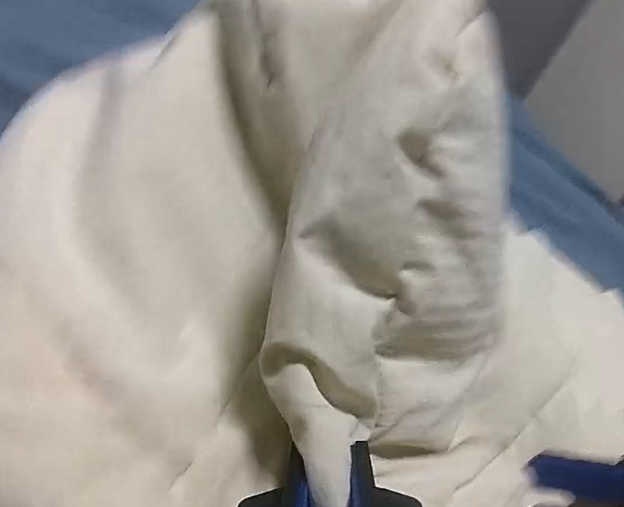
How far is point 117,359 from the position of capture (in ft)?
0.37

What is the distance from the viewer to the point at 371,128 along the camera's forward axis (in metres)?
0.12

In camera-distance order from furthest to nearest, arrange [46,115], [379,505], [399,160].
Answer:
[46,115], [399,160], [379,505]

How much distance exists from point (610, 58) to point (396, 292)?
2473mm

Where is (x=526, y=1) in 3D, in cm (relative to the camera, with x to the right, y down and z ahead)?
(96.3, -123.4, 187.5)

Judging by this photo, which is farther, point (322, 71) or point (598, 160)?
point (598, 160)

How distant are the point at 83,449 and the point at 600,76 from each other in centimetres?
252.6

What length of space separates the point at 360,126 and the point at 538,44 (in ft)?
8.26

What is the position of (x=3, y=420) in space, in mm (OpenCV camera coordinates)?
(-80, 39, 100)

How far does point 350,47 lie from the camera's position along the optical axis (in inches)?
5.35

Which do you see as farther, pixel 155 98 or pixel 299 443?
pixel 155 98

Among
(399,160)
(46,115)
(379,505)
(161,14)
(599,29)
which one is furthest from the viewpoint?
(599,29)

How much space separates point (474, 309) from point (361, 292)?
35mm

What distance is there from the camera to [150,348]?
0.389 feet

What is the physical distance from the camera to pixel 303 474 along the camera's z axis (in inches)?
3.91

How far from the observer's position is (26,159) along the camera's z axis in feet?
0.45

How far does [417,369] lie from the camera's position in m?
0.12

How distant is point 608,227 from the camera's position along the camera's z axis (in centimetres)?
49.4

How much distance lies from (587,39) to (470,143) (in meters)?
2.57

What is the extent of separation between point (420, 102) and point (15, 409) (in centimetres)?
13.0

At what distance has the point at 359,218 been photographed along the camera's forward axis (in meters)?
0.11

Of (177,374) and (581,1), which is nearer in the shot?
(177,374)

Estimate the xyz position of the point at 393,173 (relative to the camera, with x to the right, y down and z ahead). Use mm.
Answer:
(19, -20, 115)
